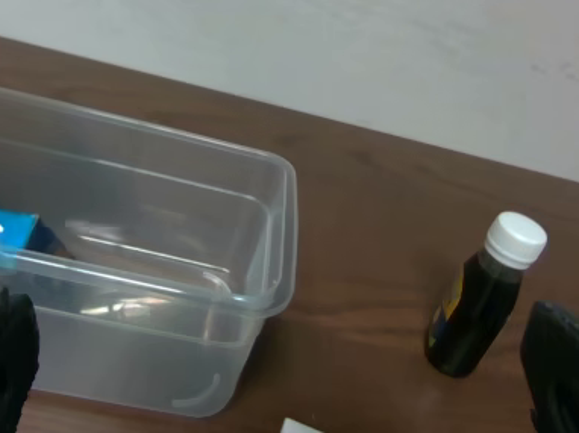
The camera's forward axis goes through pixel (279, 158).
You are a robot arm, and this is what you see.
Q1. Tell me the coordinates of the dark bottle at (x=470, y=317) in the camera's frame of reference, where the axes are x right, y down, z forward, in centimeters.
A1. (11.7, 9.7, 29.8)

